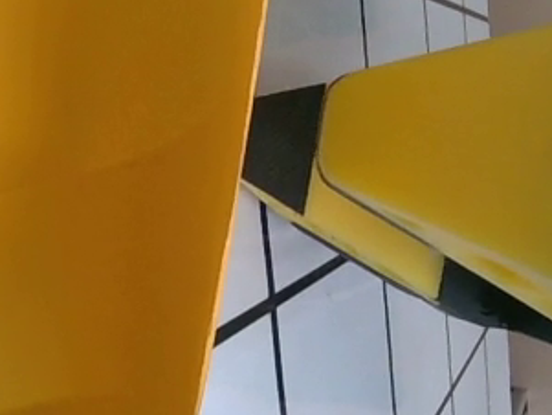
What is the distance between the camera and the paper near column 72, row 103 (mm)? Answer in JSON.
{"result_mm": 98}
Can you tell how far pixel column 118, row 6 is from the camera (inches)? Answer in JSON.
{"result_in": 3.8}
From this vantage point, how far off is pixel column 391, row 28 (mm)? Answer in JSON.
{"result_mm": 311}
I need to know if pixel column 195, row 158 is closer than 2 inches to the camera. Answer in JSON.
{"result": false}
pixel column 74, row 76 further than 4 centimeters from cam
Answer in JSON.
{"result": true}
